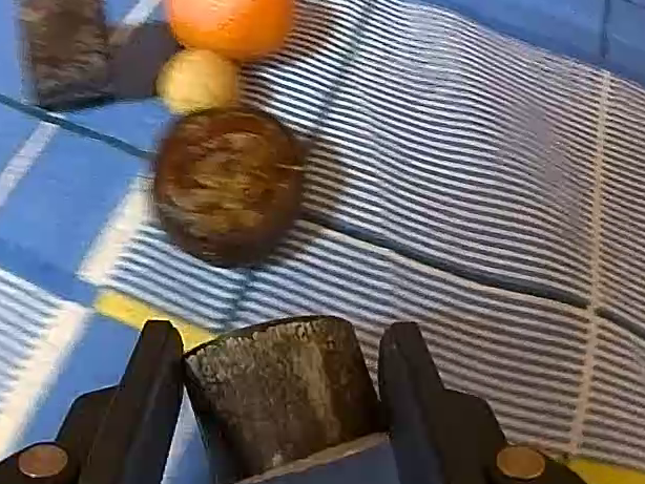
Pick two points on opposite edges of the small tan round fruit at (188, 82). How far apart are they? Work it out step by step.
Real size ≈ 2.4 cm
Edges: (158, 82), (238, 82)
Apparent size = 238 − 158 = 80 px
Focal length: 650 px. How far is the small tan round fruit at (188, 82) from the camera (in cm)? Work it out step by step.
Depth = focal length × real size ÷ apparent size = 650 × 2.4 ÷ 80 = 19.5 cm
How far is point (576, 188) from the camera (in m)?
0.193
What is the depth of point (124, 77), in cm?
20.7
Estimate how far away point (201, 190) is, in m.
0.158
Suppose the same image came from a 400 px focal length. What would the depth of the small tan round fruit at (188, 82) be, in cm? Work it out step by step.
Depth = focal length × real size ÷ apparent size = 400 × 2.4 ÷ 80 = 12.0 cm
